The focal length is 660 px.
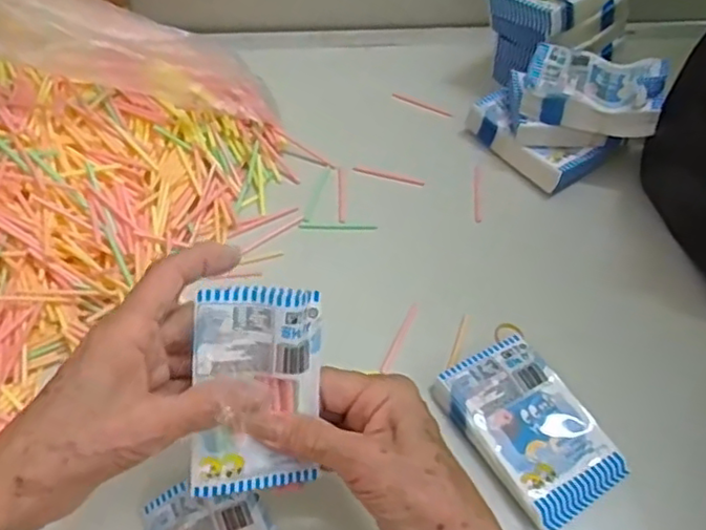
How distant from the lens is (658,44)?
663 mm

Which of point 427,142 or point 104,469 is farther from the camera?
point 427,142

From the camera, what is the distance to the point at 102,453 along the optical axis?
266mm

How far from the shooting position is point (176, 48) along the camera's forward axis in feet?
1.771

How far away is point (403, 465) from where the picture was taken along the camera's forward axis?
300 millimetres

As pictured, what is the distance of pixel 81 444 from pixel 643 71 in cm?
48.6

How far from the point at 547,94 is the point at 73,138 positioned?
0.382 m

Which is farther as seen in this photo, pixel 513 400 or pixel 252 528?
pixel 513 400

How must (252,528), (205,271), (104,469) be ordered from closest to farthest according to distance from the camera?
(104,469) → (205,271) → (252,528)

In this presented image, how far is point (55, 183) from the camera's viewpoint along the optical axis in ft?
1.647

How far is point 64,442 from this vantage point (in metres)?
0.261

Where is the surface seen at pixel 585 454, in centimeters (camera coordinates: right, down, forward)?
(14.2, 11.5, 40.0)

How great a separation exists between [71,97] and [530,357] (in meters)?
0.419

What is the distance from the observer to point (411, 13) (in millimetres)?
809

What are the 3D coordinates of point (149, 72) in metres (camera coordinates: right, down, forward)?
(-0.163, -0.154, 0.526)

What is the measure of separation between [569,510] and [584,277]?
0.187m

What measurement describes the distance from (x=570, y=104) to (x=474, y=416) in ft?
0.856

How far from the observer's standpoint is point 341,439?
0.311 metres

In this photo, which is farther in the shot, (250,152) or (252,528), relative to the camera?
(250,152)

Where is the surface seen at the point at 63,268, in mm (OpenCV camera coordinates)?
(-212, 2, 482)

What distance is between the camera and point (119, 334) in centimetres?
28.7

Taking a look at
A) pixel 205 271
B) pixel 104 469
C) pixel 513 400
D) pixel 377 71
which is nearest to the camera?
pixel 104 469

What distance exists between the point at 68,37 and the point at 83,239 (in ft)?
0.494
